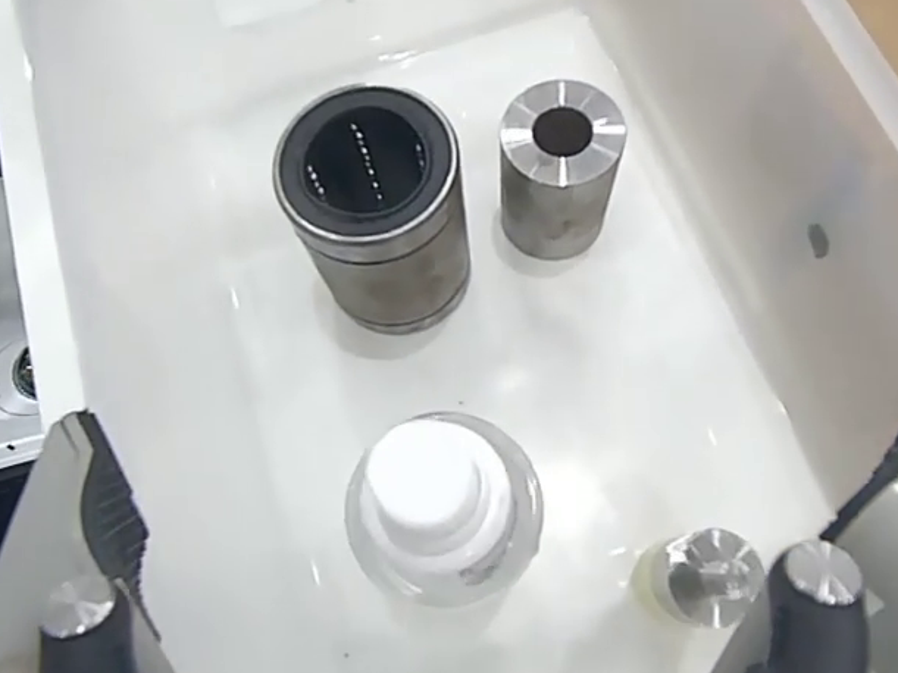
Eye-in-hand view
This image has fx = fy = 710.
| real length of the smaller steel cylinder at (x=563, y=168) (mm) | 59 |
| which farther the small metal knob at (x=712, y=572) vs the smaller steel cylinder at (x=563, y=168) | smaller steel cylinder |
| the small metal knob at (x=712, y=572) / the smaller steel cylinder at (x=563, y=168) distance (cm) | 12 |
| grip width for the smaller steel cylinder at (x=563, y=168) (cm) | 4 |
